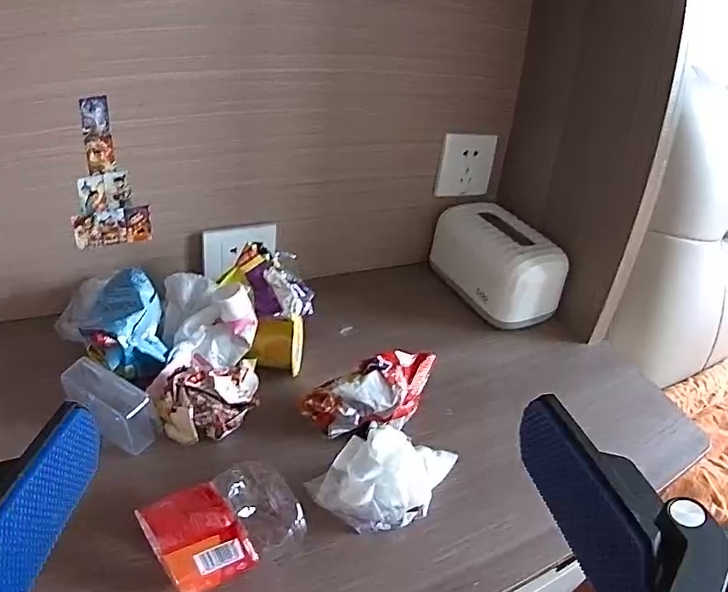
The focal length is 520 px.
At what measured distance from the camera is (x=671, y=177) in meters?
0.681

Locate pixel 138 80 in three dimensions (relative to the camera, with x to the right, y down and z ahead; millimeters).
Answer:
(-210, -204, 430)

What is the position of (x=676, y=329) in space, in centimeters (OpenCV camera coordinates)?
(53.9, 6.5, 77.9)

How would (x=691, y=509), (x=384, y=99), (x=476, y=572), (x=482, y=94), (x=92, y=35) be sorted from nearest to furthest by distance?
(x=691, y=509)
(x=476, y=572)
(x=92, y=35)
(x=384, y=99)
(x=482, y=94)

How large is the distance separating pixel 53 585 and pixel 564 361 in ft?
1.807

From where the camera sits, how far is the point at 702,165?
675 mm

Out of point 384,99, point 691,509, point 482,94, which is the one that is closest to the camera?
point 691,509

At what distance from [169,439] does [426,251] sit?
43.1 cm

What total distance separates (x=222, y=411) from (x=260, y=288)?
152mm

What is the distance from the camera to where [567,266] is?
60.0cm

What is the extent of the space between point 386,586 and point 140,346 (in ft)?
0.913

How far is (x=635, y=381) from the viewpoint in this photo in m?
0.556

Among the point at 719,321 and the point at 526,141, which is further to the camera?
the point at 719,321

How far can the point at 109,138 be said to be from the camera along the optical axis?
0.447 meters

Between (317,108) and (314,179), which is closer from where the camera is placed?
(317,108)

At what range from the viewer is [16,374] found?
0.430 meters

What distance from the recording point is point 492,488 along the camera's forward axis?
415 mm

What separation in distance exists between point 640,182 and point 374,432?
389 mm

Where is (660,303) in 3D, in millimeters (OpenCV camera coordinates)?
(482, 19, 749)

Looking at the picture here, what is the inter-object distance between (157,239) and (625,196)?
0.519 meters

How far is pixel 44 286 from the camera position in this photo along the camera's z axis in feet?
1.623

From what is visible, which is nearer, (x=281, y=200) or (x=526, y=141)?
(x=281, y=200)

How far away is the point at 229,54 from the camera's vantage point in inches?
17.97
